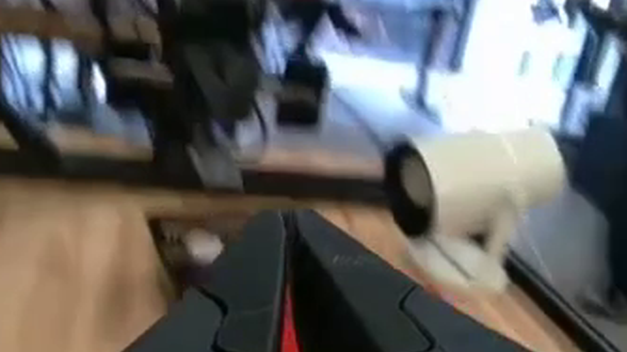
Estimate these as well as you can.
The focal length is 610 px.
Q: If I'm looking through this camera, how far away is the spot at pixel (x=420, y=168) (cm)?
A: Roughly 62.7 cm.
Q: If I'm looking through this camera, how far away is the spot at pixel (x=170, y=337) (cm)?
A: Roughly 6.3 cm.
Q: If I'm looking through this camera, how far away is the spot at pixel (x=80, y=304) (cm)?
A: Roughly 49.9 cm.
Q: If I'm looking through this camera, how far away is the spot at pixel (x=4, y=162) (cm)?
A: Roughly 67.5 cm.
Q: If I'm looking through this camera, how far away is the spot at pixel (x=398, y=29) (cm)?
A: Roughly 437.6 cm.
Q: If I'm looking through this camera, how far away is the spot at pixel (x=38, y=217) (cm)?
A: Roughly 61.3 cm.
